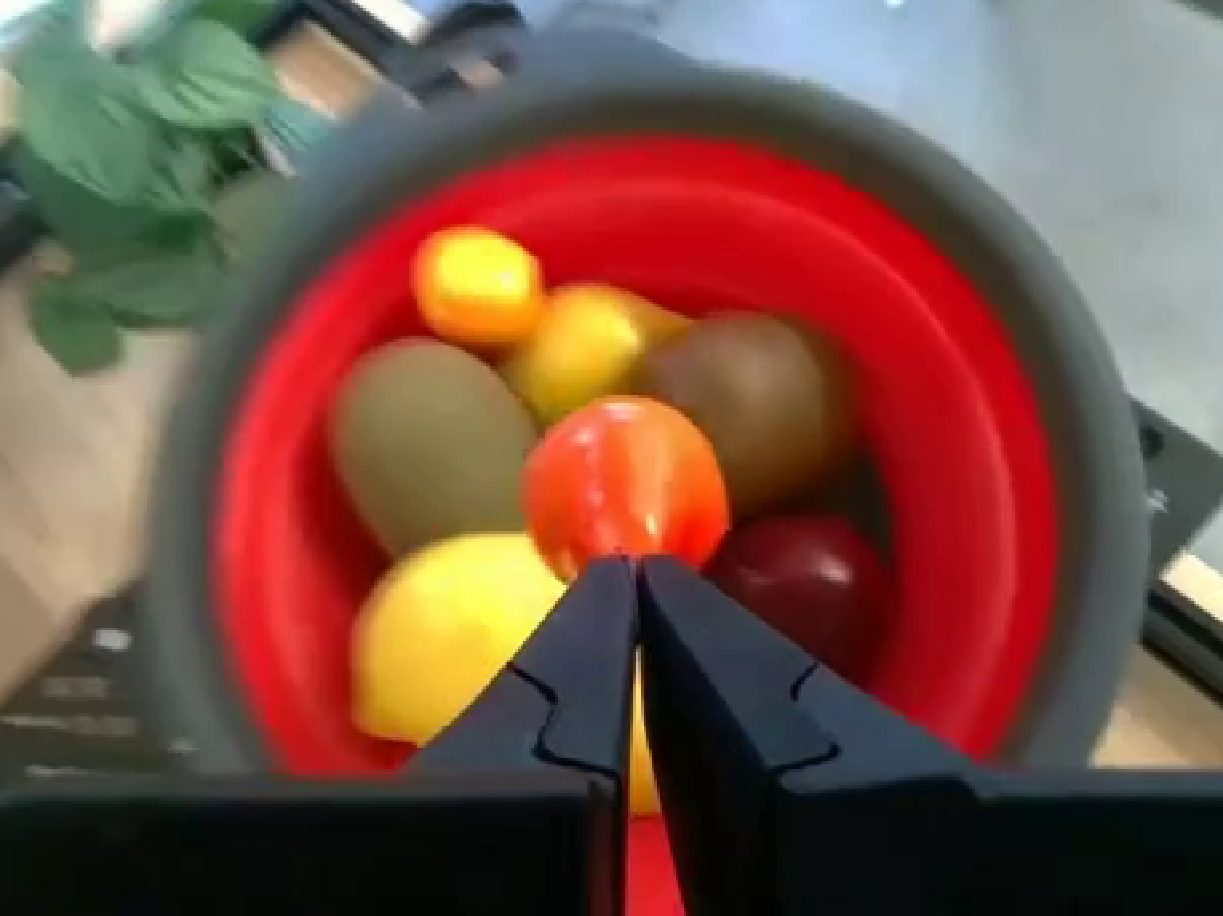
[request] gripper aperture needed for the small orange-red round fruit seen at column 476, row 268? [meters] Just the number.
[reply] 0.032
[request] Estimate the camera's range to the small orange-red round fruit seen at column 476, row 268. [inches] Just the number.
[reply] 8.5
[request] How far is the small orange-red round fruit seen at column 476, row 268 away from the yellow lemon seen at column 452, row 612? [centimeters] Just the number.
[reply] 8.6
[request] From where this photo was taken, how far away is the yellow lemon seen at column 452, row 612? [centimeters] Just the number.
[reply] 17.7
